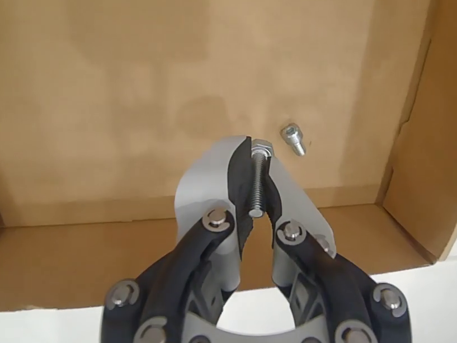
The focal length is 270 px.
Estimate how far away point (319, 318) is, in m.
0.065
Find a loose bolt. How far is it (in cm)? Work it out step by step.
Position in the image: (292, 140)
Edges: (286, 124), (304, 155)
Apparent span = √((304 − 286)² + (155 − 124)²) = 36 px
True span ≈ 2.4 cm
Distance = focal length × true span / apparent span = 270 × 2.4 / 36 = 18.0 cm
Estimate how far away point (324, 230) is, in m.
0.097
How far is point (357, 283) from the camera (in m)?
0.077
